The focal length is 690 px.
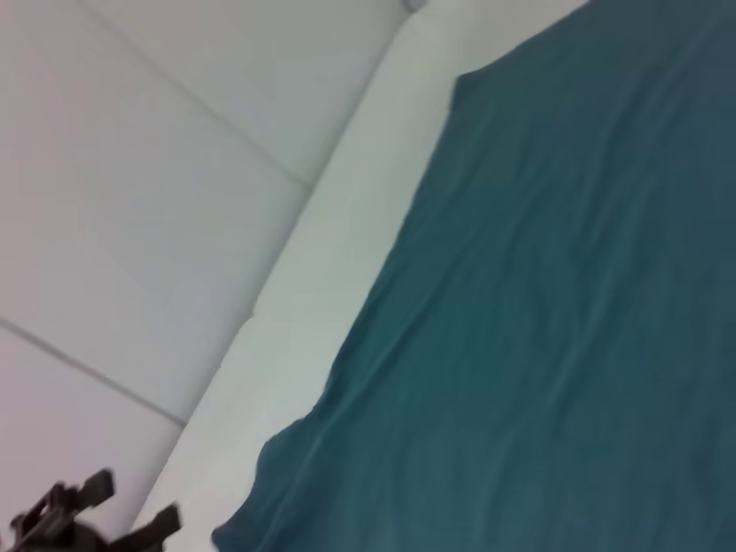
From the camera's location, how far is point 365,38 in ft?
3.700

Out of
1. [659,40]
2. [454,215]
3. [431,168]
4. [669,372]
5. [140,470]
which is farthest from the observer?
[140,470]

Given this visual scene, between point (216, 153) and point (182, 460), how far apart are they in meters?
0.415

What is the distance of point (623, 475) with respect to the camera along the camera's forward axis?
0.343 m

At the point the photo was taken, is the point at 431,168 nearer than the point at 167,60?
Yes

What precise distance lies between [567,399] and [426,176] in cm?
39.0

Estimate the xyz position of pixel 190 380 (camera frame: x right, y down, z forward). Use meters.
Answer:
(-0.240, 0.131, 0.906)

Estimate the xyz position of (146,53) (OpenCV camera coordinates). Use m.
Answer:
(-0.301, -0.297, 0.926)

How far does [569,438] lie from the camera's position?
38.3 cm

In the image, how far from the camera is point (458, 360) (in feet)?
1.652

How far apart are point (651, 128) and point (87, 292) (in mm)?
662

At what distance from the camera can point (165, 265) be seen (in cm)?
90.8

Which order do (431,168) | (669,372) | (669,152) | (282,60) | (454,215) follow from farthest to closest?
(282,60) → (431,168) → (454,215) → (669,152) → (669,372)

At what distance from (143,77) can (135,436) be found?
0.462 meters

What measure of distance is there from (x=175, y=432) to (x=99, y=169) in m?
0.344

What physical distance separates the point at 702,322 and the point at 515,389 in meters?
0.121

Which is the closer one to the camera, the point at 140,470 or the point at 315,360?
the point at 315,360

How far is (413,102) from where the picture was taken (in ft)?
3.001

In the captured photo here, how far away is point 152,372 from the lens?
0.882 meters

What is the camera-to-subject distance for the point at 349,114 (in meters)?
1.100

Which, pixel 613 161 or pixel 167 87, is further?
pixel 167 87

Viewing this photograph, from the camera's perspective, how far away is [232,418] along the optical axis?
0.775 metres

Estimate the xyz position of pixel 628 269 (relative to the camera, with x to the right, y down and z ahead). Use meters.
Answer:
(0.153, -0.006, 0.423)
